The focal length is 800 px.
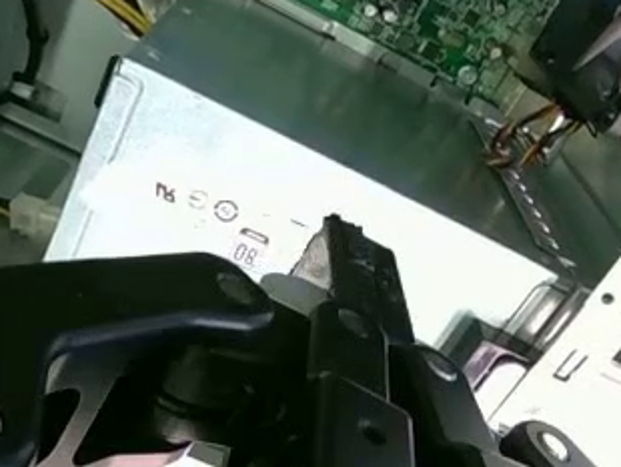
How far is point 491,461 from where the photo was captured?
3.74 inches

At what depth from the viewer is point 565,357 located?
0.731 feet

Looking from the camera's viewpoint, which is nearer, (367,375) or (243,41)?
(367,375)

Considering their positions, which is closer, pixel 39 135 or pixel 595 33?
pixel 595 33

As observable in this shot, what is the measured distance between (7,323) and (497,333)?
0.17 m

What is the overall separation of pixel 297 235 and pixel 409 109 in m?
0.11

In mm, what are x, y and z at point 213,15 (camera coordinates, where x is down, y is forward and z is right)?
(-76, 288, -34)

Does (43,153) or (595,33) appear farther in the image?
(43,153)

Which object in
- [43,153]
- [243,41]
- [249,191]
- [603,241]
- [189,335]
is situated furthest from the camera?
[43,153]

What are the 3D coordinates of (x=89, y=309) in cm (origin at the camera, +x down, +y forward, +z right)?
(0.9, 9.4, -2.7)

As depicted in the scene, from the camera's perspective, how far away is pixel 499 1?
0.33 meters

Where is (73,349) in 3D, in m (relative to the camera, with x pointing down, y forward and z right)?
(0.013, 0.088, -0.027)

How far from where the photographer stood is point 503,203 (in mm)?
259

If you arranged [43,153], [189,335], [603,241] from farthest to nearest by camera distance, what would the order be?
[43,153], [603,241], [189,335]

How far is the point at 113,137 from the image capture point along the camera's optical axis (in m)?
0.21

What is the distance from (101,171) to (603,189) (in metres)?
0.16

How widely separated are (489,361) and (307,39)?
6.53 inches

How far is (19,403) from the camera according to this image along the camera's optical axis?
7.5cm

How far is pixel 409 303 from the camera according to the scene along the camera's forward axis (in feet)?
0.76

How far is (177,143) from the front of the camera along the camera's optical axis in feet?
0.69

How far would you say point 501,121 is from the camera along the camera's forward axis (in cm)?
35.7

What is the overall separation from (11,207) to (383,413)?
22.9 cm

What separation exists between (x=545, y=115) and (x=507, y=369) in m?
0.11
